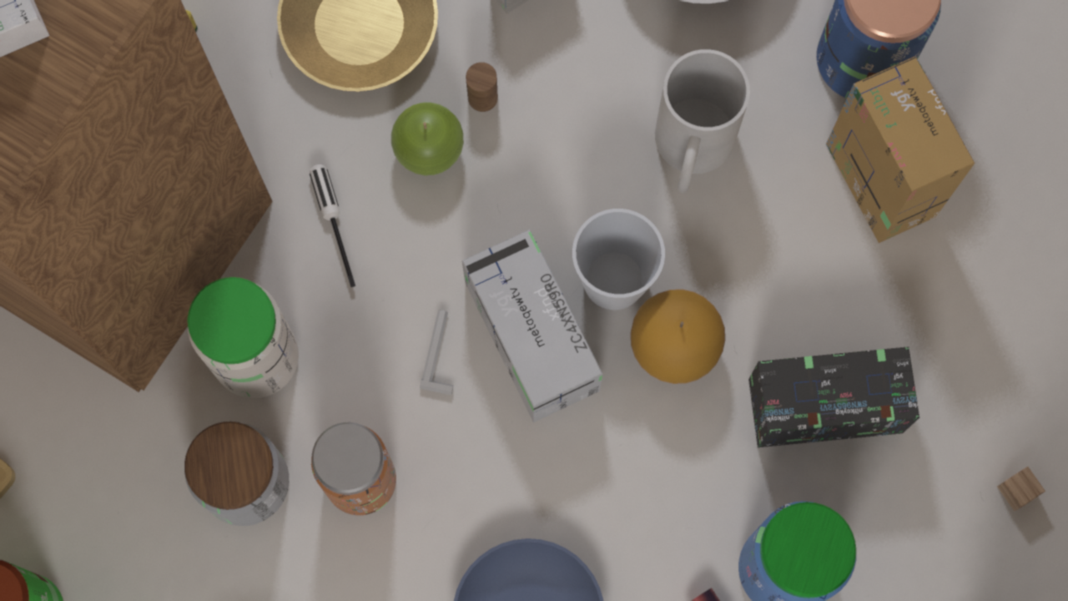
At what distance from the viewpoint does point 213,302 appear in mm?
1470

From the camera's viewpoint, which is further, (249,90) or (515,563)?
(249,90)

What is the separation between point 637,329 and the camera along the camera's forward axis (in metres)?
1.553

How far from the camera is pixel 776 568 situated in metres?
1.414

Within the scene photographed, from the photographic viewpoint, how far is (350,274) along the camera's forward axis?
1.612 m

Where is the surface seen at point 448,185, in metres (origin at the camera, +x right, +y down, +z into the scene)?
(-0.077, -0.103, 1.643)

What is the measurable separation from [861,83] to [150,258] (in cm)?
59.0

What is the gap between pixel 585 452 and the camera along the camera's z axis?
158.3 centimetres

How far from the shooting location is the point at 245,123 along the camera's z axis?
5.440 ft

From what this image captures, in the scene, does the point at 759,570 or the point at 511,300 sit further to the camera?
the point at 511,300

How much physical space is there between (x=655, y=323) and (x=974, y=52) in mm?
411

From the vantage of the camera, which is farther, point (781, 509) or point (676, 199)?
point (676, 199)

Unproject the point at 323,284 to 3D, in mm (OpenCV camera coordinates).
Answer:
(-186, -14, 1621)

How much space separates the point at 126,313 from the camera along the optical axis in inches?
56.98

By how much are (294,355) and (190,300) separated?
0.102 metres

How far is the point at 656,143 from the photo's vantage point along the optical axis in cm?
165.2

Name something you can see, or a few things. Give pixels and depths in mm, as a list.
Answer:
- block (1020, 488): 1550 mm
- jar (243, 337): 1463 mm

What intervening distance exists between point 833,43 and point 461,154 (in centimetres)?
34.2
